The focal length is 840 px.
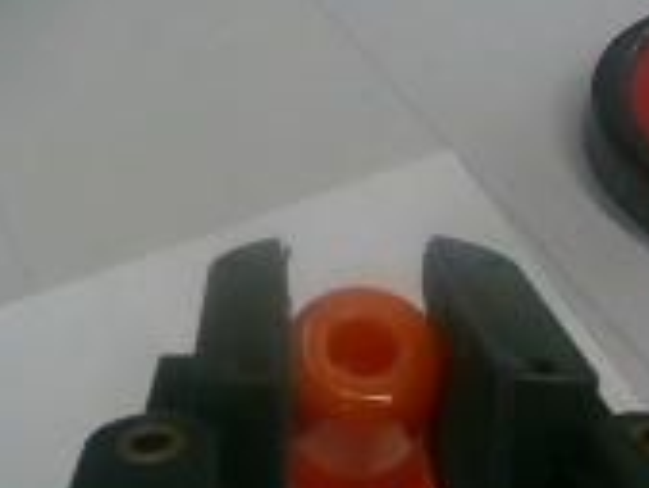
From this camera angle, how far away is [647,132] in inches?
6.59

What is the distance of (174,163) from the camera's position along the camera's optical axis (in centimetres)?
18.3

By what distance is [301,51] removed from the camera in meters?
0.204

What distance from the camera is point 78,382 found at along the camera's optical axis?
0.151 meters

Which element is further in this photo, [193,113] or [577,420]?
[193,113]

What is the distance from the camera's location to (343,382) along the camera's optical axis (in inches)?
3.19

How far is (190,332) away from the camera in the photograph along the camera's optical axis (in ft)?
0.514

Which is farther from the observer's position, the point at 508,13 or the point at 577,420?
the point at 508,13

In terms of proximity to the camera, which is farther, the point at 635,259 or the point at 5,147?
the point at 5,147

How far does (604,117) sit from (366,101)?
0.052 meters

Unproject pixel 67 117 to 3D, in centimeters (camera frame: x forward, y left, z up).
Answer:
(19.4, 6.0, 3.0)

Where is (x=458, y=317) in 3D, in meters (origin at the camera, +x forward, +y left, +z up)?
(0.079, -0.012, -0.007)

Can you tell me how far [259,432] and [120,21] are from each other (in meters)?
0.169

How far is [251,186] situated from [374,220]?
1.09 inches

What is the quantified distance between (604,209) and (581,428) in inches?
4.32

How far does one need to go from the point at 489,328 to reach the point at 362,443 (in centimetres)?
2.0

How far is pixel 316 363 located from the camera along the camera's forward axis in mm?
82

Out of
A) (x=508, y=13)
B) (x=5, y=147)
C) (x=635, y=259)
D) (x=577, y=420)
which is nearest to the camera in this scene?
(x=577, y=420)

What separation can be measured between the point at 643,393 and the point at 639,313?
0.67 inches

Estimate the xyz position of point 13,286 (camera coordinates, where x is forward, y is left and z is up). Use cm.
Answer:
(16.5, 6.3, -0.9)

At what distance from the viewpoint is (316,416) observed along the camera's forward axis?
0.083 meters

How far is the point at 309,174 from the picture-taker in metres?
0.180

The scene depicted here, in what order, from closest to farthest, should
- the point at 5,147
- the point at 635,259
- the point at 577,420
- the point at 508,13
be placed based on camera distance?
1. the point at 577,420
2. the point at 635,259
3. the point at 5,147
4. the point at 508,13
